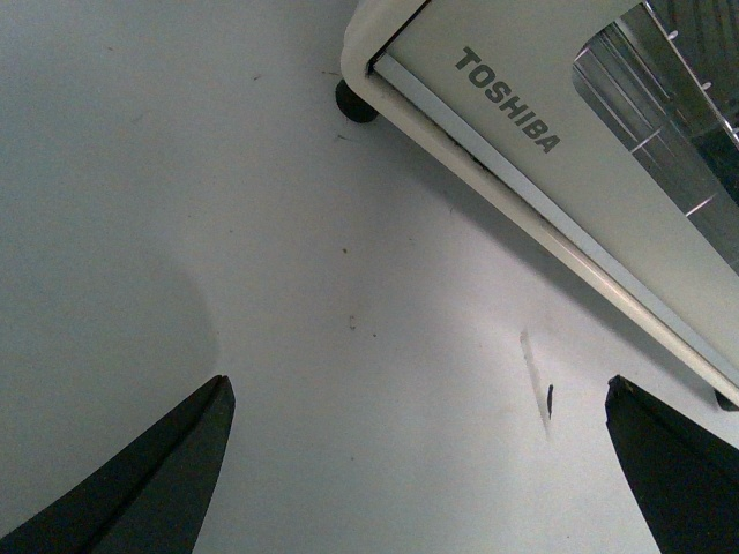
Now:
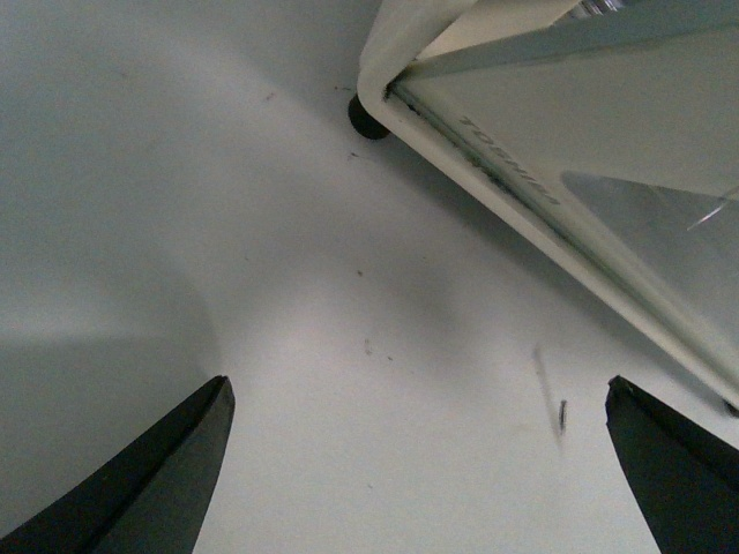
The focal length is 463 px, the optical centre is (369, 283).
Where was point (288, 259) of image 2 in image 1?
[273, 234]
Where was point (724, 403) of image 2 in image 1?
[715, 393]
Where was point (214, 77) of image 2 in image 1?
[201, 57]
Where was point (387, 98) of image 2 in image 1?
[369, 75]
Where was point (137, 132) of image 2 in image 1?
[124, 106]
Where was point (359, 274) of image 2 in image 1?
[345, 252]
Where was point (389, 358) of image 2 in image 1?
[375, 335]
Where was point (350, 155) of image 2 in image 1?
[337, 137]
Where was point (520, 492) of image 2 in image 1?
[506, 472]
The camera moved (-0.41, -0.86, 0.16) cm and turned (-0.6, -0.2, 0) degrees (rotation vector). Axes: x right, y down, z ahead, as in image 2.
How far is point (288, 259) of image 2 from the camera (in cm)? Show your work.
Match in image 1: (273, 234)
Lens distortion: small
With the camera's turn undone = (273, 234) rotated by (0.6, 0.2, 0) degrees = (275, 229)
Shift in y = 229 − 259 = -30 px
Pixels from centre = 229 − 283 = -54 px
Depth = (focal length × move down − pixels from centre × move ahead) ÷ shift = (463 × (-0.86) − (-54) × 0.16) ÷ (-30) = (-398.18 − (-8.64)) ÷ (-30) = -389.54 ÷ (-30) = 13.0 cm
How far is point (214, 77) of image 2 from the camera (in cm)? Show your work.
Match in image 1: (201, 57)
Lens distortion: small
With the camera's turn undone = (201, 57) rotated by (0.6, 0.2, 0) degrees = (202, 51)
Shift in y = 51 − 77 = -26 px
Pixels from centre = 51 − 283 = -232 px
Depth = (focal length × move down − pixels from centre × move ahead) ÷ shift = (463 × (-0.86) − (-232) × 0.16) ÷ (-26) = (-398.18 − (-37.12)) ÷ (-26) = -361.06 ÷ (-26) = 13.9 cm
